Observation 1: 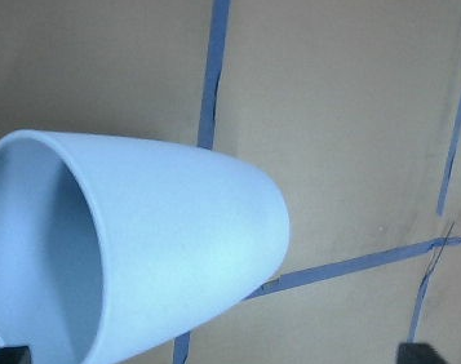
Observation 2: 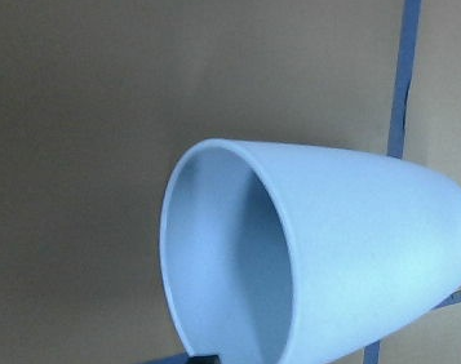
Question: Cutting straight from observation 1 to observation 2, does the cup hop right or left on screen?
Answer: right

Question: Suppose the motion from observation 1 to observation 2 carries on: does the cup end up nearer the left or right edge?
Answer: right

